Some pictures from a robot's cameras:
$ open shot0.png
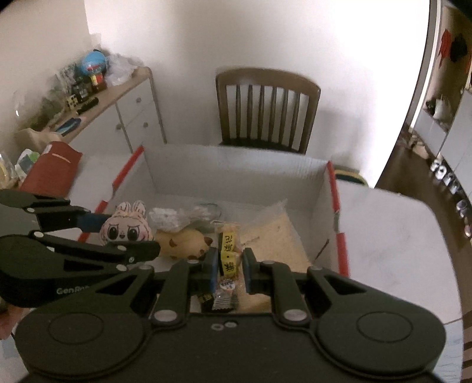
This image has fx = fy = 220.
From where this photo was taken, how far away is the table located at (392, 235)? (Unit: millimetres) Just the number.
307
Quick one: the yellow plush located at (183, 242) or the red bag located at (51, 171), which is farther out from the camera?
red bag
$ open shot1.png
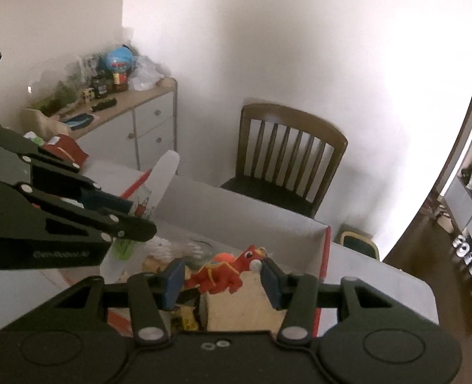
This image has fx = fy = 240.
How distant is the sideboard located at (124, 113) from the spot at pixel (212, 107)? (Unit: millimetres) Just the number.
423
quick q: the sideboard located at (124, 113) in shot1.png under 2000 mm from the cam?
Yes
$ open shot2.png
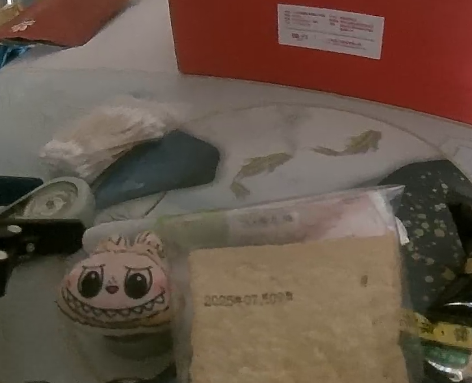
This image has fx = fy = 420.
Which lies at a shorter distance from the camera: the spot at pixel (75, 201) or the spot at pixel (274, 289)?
spot at pixel (274, 289)
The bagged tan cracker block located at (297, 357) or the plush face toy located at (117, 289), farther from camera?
plush face toy
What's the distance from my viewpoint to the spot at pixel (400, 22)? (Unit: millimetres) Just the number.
262
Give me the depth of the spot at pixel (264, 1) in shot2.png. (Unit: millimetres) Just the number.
300
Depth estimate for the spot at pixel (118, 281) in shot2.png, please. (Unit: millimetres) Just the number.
155
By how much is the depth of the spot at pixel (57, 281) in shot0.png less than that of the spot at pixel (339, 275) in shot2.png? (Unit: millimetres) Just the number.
49
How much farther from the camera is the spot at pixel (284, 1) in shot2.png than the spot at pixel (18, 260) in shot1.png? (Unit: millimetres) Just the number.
224
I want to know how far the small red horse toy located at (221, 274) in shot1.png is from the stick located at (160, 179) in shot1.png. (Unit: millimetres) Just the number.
87
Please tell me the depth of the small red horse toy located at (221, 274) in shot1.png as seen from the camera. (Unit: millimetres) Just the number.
136
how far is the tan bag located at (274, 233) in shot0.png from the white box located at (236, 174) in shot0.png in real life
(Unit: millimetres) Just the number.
116
